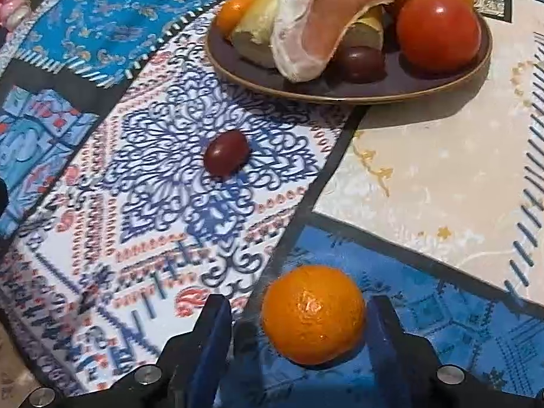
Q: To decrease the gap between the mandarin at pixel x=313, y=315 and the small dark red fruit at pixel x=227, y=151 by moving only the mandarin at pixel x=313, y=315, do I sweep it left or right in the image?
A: left
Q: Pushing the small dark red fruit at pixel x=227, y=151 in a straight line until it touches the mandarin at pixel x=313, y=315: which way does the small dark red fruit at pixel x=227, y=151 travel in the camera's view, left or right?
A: right
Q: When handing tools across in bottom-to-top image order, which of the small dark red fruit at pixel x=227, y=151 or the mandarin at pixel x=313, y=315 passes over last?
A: the small dark red fruit
